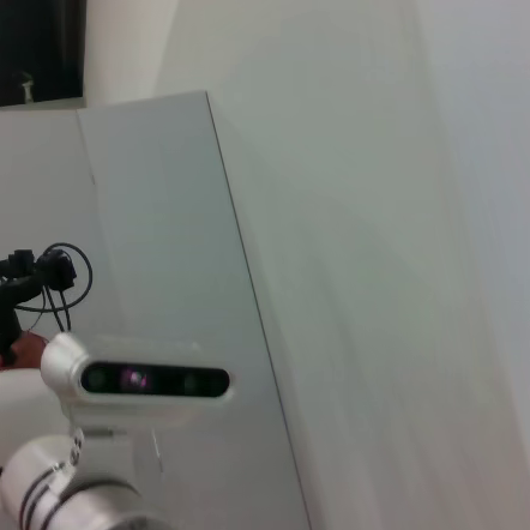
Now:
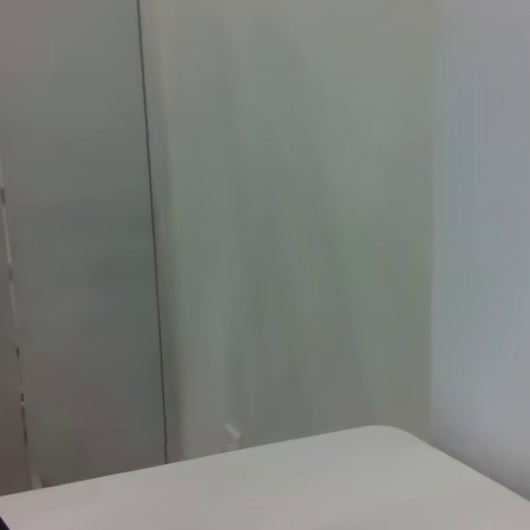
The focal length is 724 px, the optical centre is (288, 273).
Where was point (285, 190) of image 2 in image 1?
[386, 353]
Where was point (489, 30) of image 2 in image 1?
[517, 215]
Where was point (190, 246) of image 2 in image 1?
[315, 411]
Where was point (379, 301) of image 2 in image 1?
[491, 450]
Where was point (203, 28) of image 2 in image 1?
[291, 223]
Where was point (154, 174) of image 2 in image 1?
[272, 349]
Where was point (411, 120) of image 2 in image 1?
[478, 286]
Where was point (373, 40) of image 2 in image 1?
[430, 222]
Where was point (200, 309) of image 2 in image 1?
[336, 470]
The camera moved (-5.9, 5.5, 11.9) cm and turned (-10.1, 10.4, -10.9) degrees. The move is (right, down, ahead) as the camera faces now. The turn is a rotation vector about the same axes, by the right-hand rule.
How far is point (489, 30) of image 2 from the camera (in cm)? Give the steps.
Same point in image 1: (517, 215)
Lens distortion: small
With the camera's turn undone = (517, 215) rotated by (10.1, -10.4, 10.9) degrees = (402, 121)
Disparity in y = 121 - 30 = 91 px
Pixels from centre = 121 - 273 = -152 px
Depth = (focal length × move down - pixels from centre × move ahead) / disparity = (724 × 5.5 - (-152) × 11.9) / 91 = (3982 - (-1808.8)) / 91 = 5790.8 / 91 = 63.6 cm
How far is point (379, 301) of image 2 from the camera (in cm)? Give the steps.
Same point in image 1: (491, 450)
Lens distortion: small
With the camera's turn undone = (491, 450) rotated by (10.1, -10.4, 10.9) degrees = (328, 337)
Disparity in x = 328 - 379 = -51 px
Pixels from centre = 328 - 288 = 40 px
Depth = (focal length × move right - pixels from centre × move ahead) / disparity = (724 × (-5.9) - 40 × 11.9) / (-51) = (-4271.6 - 476) / (-51) = -4747.6 / (-51) = 93.1 cm
